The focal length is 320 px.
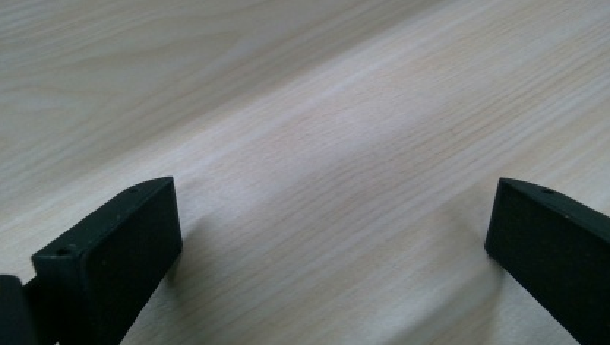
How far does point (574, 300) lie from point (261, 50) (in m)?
0.179

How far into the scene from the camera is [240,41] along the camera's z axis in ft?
0.635

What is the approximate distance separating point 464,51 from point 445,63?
17mm

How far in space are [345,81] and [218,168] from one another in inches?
3.41

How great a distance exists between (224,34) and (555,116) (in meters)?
0.196

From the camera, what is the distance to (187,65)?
7.24 inches

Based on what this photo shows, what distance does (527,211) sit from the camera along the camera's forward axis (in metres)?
0.084

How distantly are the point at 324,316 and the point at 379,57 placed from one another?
5.77 inches

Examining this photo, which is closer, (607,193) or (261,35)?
(607,193)

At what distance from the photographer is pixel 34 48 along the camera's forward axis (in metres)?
0.187

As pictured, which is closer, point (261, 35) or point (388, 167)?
point (388, 167)

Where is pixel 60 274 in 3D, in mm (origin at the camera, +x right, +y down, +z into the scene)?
(-47, 19, 60)

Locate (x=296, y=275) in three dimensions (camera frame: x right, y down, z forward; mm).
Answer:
(-4, 43, 132)

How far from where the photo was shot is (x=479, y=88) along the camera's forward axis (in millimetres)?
181

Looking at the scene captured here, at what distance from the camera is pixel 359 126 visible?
0.167 meters

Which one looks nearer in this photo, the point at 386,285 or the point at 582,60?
the point at 386,285

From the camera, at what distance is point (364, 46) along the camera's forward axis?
0.639 feet

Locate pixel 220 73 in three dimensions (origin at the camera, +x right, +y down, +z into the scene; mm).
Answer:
(-48, -56, 181)

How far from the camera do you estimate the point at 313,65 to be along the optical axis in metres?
0.186

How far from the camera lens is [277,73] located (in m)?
0.182

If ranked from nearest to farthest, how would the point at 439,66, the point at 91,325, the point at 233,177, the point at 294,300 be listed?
1. the point at 91,325
2. the point at 294,300
3. the point at 233,177
4. the point at 439,66

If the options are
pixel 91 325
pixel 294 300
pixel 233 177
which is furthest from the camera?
pixel 233 177

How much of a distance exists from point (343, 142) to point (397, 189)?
0.035 meters
